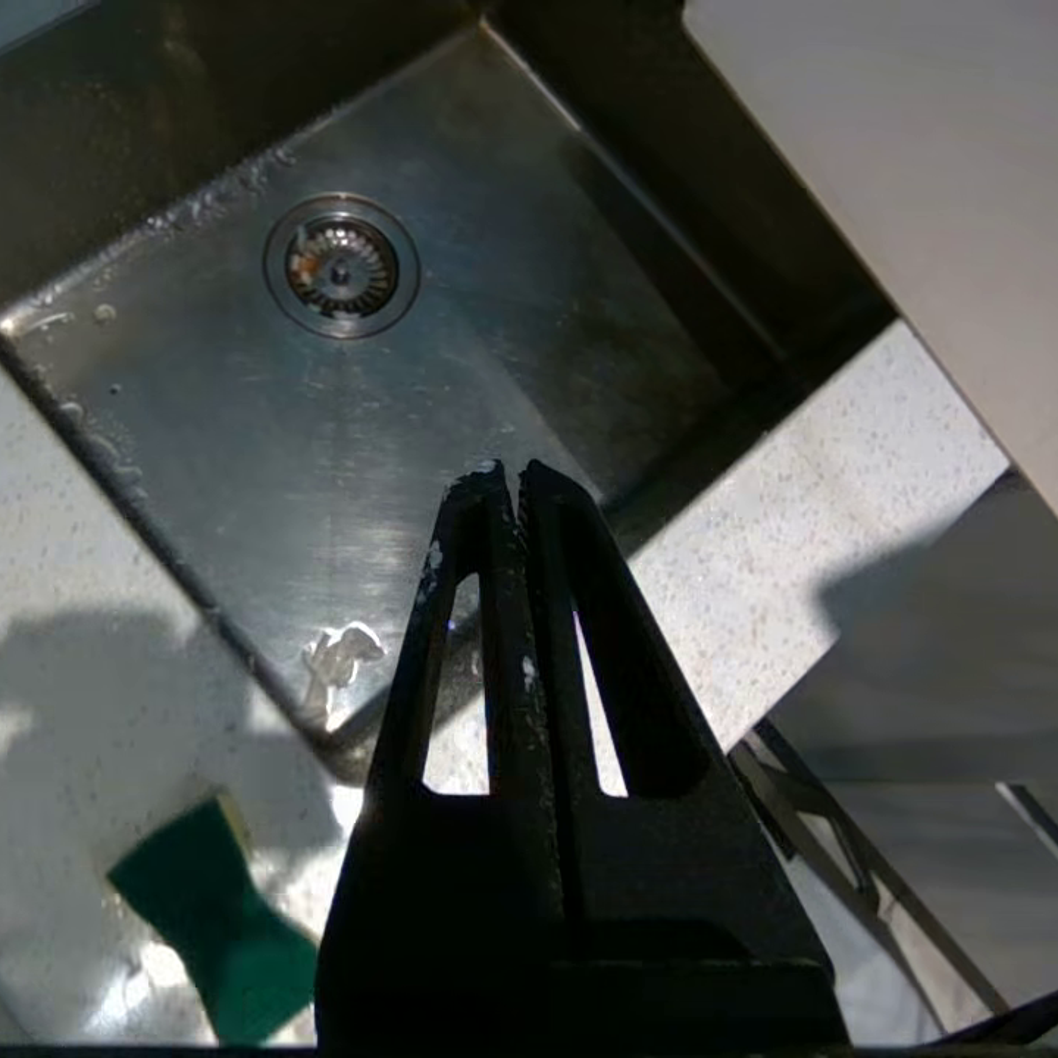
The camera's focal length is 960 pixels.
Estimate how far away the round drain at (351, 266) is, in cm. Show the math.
Actual size ≈ 11.3 cm
Edges: (265, 266), (418, 266)
Apparent size = 418 − 265 = 153 px
Depth = focal length × actual size ÷ apparent size = 960 × 11.3 ÷ 153 = 70.9 cm
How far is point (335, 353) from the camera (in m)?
0.693
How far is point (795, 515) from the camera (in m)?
0.491
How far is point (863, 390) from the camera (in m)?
0.531
